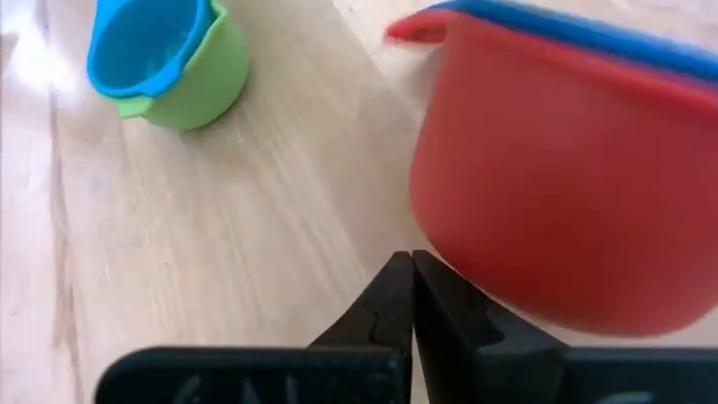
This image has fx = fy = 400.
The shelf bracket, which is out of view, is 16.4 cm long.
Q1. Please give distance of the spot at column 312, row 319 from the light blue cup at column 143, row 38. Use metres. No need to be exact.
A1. Close to 0.17 meters.

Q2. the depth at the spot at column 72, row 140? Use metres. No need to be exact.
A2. Its depth is about 0.24 meters.

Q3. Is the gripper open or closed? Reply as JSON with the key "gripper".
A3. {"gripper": "closed"}

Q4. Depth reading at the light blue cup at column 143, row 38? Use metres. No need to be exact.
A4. Depth: 0.20 meters.

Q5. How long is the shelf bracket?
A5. 16.4 cm

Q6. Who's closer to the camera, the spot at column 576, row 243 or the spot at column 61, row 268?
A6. The nearer one is the spot at column 576, row 243.

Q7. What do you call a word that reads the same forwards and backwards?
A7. A palindrome

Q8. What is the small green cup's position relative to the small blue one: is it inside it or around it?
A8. Around it

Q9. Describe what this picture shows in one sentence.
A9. A black gripper is above a light wooden surface with a red container stacked with a blue one on the right and a small blue cup nested in a green one at the upper left.

